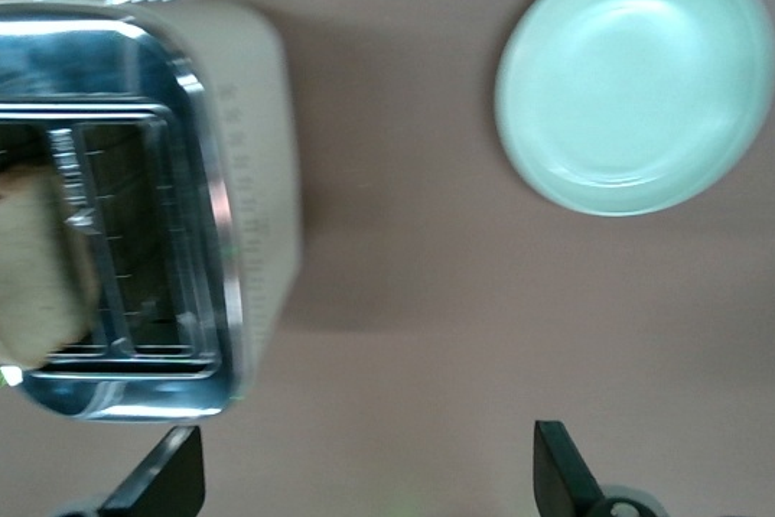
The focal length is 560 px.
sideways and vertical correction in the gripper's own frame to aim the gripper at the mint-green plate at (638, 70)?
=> 18.8 cm right, then 15.7 cm up
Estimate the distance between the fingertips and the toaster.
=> 19.6 cm
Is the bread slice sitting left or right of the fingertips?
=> left
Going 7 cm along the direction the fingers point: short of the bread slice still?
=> yes
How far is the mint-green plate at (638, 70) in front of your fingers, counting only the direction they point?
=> 28.0 cm
